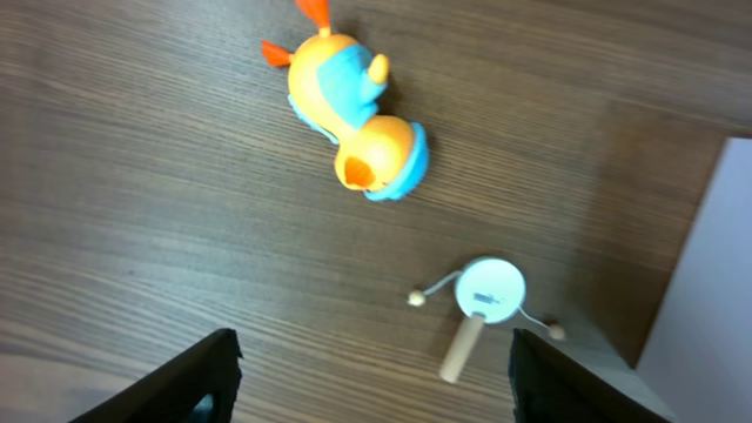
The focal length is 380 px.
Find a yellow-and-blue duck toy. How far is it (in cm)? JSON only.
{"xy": [337, 75], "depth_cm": 20.2}
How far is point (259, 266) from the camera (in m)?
0.285
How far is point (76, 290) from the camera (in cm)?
29.2
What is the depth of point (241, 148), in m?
0.262
